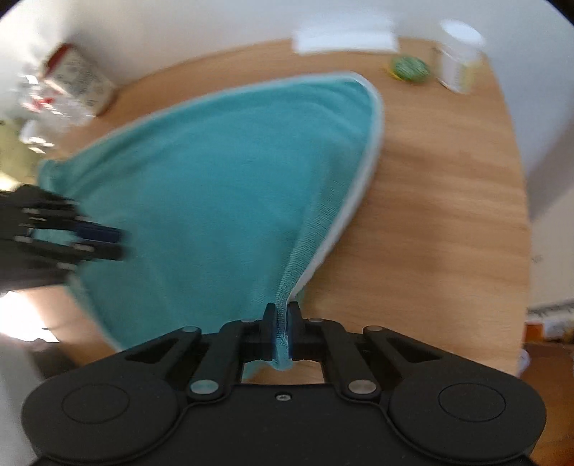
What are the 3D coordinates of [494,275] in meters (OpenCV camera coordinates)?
(0.168, 0.024, 0.155)

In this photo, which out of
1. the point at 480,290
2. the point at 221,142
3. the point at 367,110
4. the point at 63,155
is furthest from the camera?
the point at 63,155

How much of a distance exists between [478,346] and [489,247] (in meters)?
0.078

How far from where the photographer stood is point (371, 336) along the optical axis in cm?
8.3

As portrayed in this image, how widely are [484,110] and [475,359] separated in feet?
0.785

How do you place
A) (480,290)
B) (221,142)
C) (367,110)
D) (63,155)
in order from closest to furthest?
1. (480,290)
2. (367,110)
3. (221,142)
4. (63,155)

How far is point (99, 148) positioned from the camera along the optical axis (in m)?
0.331

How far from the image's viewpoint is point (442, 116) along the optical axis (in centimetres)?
19.9

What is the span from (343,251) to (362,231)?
0.071 feet

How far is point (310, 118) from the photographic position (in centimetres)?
23.1

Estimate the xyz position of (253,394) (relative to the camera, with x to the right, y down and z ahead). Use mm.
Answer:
(-6, 35, 54)

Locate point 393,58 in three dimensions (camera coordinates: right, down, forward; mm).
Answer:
(133, -219, 231)

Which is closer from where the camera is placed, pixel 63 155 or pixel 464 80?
pixel 464 80

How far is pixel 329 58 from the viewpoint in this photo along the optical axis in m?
0.256

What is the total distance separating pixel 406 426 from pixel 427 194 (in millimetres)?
192

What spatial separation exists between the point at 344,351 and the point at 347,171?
0.499ft

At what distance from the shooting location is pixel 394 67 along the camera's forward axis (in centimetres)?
21.3

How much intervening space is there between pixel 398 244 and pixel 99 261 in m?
0.331

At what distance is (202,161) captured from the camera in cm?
25.9

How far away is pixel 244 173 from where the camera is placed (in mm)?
240

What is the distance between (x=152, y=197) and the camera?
268mm

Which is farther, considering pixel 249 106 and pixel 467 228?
pixel 249 106

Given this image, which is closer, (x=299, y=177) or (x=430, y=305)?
(x=430, y=305)
